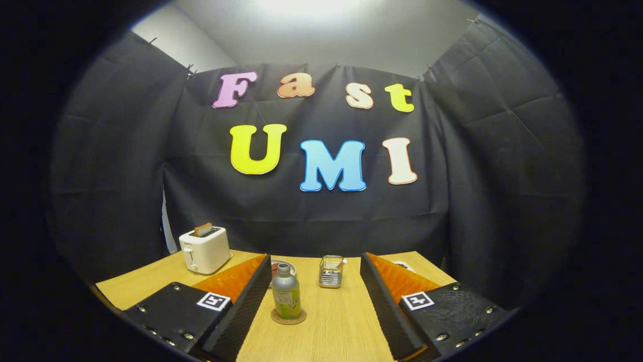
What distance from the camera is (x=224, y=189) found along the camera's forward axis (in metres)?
0.87

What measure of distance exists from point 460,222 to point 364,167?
0.55 metres

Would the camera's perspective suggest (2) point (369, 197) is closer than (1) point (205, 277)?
No

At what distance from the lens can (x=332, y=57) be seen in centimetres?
142.3

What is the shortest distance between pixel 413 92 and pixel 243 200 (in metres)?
1.24

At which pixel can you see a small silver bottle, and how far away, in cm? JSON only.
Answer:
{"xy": [286, 296], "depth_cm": 29.9}

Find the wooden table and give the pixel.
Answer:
[326, 334]

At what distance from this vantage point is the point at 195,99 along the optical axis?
95.6 centimetres

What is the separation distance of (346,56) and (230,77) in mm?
1141

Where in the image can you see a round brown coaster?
[289, 322]

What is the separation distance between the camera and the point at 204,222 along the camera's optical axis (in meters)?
0.86

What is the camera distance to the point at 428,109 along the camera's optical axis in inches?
34.30

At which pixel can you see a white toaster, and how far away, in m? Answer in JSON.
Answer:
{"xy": [205, 249], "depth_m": 0.487}

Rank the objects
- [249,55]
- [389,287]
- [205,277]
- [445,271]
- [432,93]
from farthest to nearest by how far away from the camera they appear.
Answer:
[249,55] → [432,93] → [445,271] → [205,277] → [389,287]

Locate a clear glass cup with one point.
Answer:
[331,271]

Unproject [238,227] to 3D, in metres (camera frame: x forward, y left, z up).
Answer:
(0.862, 0.435, -0.279)

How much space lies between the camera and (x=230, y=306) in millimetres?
62

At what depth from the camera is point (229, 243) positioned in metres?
0.86

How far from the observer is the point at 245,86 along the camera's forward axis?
0.97m

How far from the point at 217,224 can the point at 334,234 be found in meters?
0.63

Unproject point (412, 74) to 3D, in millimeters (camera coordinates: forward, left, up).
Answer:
(1147, -766, 1035)

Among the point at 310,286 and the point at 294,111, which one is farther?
the point at 294,111

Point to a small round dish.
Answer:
(292, 270)
